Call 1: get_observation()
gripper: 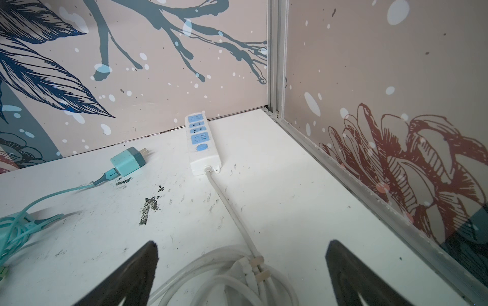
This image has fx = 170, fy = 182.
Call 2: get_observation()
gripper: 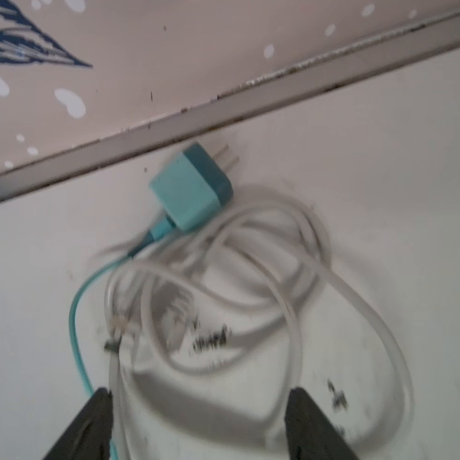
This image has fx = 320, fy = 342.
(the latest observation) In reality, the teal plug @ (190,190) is 1.8 inches wide.
